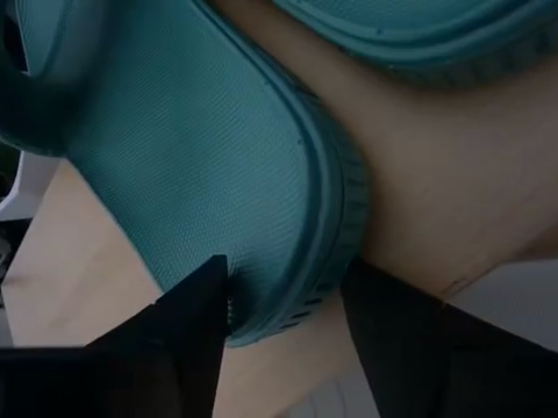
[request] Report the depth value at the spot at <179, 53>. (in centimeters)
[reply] From the viewpoint of this photo, the spot at <179, 53> is 13.2cm away.
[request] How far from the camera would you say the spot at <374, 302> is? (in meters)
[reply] The spot at <374, 302> sits 0.085m from the camera.
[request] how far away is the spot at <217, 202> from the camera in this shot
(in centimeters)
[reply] The spot at <217, 202> appears at a camera distance of 12.0cm.
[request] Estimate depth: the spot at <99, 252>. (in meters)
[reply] In camera coordinates, the spot at <99, 252> has a depth of 0.202m.
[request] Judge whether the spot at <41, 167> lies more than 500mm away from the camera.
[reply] Nope
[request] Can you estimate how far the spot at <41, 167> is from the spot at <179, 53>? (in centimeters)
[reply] The distance separating the spot at <179, 53> and the spot at <41, 167> is roughly 25.6cm.
